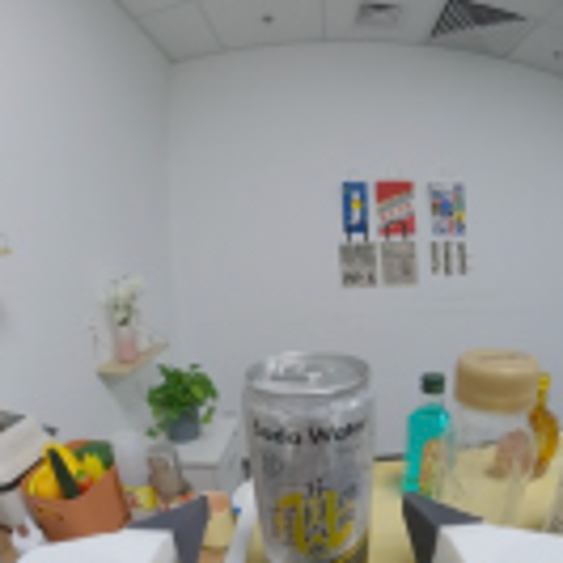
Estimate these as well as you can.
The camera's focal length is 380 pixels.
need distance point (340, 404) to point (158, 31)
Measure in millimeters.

Approx. 2140 millimeters

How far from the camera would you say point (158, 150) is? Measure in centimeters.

Approx. 185.4 centimeters

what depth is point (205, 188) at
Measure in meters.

Approx. 1.976 meters

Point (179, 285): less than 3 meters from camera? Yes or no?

Yes

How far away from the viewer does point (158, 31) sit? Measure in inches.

Approx. 61.7 inches

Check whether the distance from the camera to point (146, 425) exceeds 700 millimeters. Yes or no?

Yes

